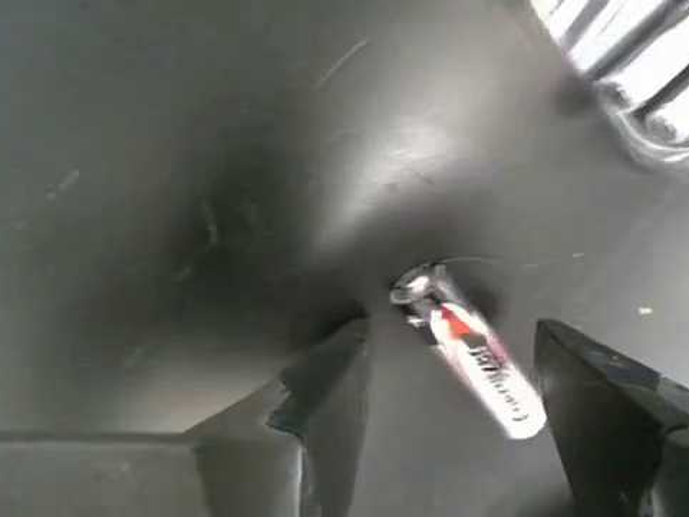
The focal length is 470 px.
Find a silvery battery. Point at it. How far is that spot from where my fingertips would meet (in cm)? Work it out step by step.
Where the fingertips would meet: at (448, 340), depth ≈ 10.9 cm
Silvery battery: at (480, 358), depth ≈ 11.8 cm
Forward = object depth - fingertip depth = 11.8 - 10.9 = 0.9 cm
Right of the fingertips ≈ 0.9 cm
Down from the fingertips ≈ 0.6 cm
Straight-line distance = √(forward² + right² + down²) = √(0.9² + 0.9² + 0.6²) = 1.4 cm
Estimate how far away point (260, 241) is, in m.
0.103
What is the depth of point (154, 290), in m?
0.099
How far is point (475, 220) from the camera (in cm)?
11.7
